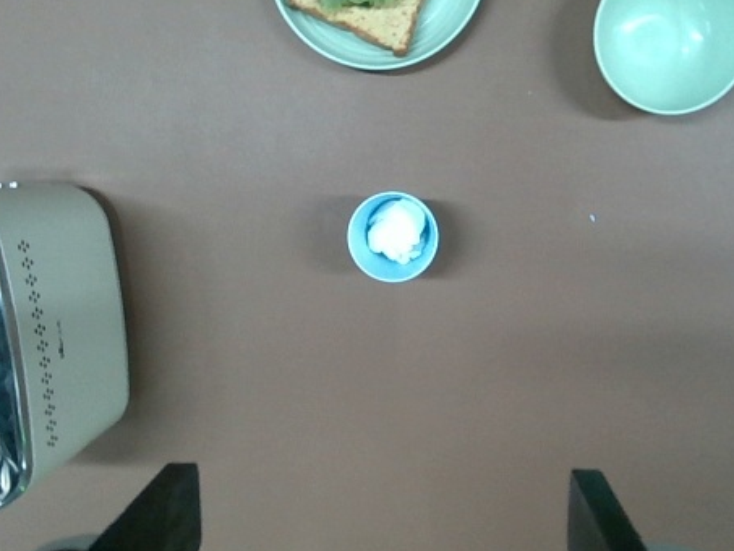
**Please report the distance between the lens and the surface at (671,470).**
~61.7cm.

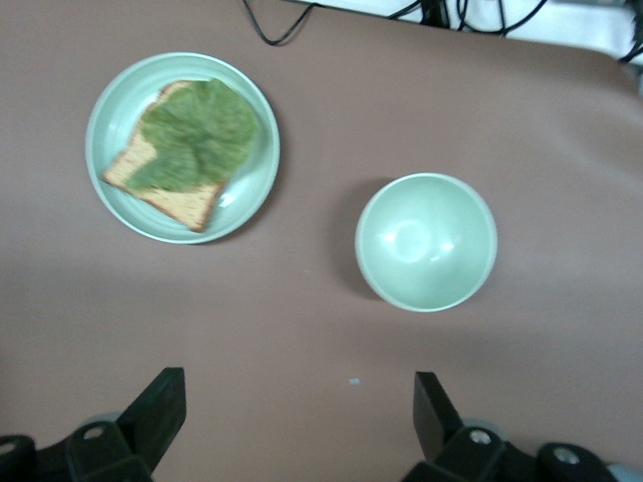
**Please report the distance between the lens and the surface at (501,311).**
~43.4cm.

